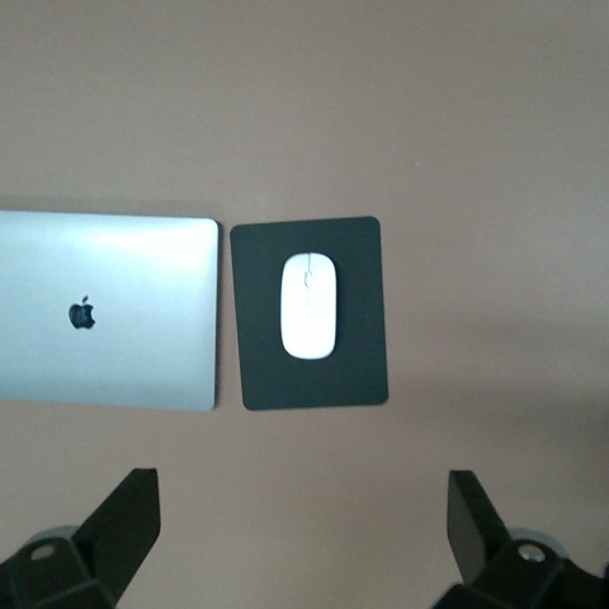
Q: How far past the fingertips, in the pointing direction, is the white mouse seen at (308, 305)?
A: 366 millimeters in the pointing direction.
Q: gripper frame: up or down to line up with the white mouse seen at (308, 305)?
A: It's up in the gripper's frame.
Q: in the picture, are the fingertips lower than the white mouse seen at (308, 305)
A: Yes.
